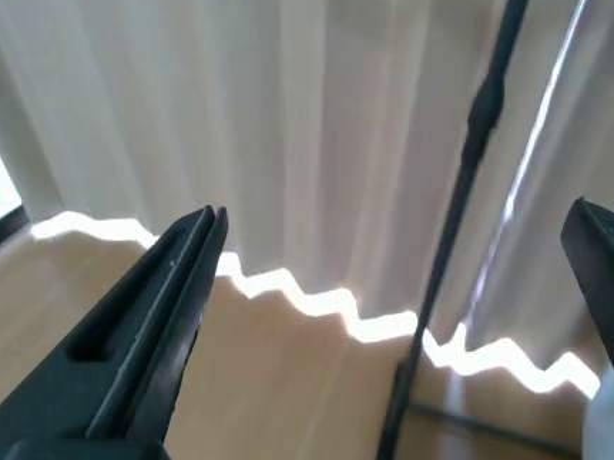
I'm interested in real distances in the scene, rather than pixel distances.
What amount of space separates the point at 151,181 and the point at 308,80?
605 millimetres

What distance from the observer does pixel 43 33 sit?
1109mm

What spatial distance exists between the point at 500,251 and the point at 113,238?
1.205m

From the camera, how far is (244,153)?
110.1 cm

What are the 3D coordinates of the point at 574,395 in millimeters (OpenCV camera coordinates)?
(696, 432, 1123)

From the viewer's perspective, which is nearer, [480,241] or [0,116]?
[480,241]

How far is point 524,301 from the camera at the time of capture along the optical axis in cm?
103.6

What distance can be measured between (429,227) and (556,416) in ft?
1.996

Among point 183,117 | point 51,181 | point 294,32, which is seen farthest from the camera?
point 51,181

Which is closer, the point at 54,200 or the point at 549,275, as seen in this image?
the point at 549,275

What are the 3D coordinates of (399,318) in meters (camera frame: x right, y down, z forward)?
(0.249, 0.238, 1.224)

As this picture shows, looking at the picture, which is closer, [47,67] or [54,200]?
[47,67]

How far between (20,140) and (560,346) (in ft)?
5.051

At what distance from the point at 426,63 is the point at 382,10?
11.2 centimetres

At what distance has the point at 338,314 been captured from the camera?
1.338 metres

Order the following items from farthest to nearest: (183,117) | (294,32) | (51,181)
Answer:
(51,181) > (183,117) > (294,32)

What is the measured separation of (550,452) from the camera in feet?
3.484

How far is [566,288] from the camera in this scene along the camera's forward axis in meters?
0.961

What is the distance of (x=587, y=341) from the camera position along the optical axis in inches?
40.61

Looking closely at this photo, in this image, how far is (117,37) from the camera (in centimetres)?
103.3

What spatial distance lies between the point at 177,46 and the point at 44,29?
1.131 ft

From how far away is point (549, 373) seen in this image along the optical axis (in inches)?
44.80

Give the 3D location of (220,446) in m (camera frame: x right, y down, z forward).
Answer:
(-0.203, 0.511, 1.104)
